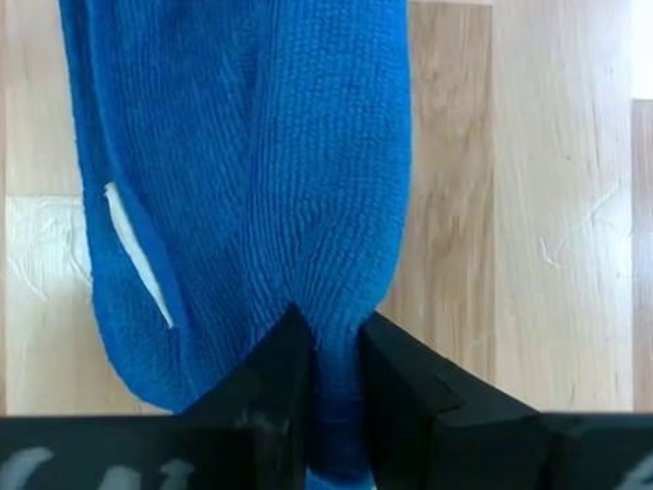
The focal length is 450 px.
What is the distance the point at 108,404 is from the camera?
0.367 feet

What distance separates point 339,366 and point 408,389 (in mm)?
24

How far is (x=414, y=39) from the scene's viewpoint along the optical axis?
12.9 centimetres

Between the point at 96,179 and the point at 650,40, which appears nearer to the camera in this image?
the point at 96,179

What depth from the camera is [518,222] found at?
0.13m

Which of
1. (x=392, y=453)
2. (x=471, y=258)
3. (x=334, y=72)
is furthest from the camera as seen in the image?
(x=471, y=258)

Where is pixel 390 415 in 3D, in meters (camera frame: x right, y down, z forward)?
(0.011, 0.029, 0.076)

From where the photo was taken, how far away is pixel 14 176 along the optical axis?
4.27 inches

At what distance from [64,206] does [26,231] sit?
11 millimetres

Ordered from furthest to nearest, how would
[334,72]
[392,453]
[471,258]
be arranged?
[471,258] → [334,72] → [392,453]

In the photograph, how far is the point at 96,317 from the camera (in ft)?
0.36

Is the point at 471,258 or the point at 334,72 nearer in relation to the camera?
the point at 334,72

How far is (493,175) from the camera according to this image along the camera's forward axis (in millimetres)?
133

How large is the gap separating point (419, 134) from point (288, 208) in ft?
0.17

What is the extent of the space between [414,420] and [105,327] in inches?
3.22

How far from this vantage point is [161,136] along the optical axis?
4.30 inches

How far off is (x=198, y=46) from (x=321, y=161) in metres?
0.04

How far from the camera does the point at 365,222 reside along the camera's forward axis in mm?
100

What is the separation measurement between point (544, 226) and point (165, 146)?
0.11 m

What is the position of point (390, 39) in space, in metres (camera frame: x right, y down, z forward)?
(0.015, -0.048, 0.105)

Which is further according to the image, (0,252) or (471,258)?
(471,258)

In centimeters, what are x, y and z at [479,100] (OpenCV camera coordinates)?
(4.3, -4.1, 13.3)

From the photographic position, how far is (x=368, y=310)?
3.79 inches
